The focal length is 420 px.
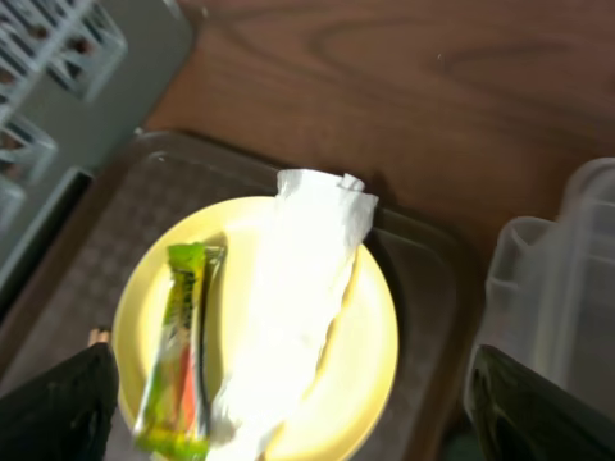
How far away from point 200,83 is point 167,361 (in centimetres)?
23.5

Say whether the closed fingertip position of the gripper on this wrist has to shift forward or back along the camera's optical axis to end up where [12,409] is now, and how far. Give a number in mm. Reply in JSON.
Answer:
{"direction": "back", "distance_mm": 33}

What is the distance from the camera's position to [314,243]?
26.1cm

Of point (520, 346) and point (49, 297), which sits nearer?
point (520, 346)

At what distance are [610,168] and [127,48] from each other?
0.32 metres

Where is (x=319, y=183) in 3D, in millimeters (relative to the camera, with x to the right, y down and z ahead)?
(7, -30, 265)

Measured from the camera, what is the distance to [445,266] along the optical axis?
0.28 metres

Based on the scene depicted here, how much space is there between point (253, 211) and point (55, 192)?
0.487ft

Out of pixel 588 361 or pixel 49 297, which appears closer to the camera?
pixel 588 361

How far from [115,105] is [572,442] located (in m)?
0.35

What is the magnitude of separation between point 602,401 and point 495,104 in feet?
0.69

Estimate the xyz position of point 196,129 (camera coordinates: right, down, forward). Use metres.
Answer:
(-0.094, -0.085, 0.346)

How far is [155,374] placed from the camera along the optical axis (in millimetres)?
259

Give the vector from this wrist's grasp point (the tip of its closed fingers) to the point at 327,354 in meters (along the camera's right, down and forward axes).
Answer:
(0.017, 0.046, 0.177)

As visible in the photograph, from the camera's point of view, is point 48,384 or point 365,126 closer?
point 48,384

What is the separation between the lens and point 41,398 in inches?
2.61

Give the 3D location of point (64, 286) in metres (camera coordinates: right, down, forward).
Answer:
(-0.187, 0.043, 0.310)

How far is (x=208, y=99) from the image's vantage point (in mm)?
355

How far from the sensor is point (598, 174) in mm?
190

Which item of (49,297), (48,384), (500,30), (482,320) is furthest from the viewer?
(500,30)

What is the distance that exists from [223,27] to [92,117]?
151 mm

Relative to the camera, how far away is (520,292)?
0.27 meters

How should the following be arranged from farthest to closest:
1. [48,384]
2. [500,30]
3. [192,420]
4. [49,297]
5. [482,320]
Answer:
[500,30]
[49,297]
[482,320]
[192,420]
[48,384]

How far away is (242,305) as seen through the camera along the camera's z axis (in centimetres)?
28.6

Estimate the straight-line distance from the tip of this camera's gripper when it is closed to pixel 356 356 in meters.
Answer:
0.18

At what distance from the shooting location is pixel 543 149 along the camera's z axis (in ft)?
1.00

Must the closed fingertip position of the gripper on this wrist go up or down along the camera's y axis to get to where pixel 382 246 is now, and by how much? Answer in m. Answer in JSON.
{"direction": "up", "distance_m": 0.023}
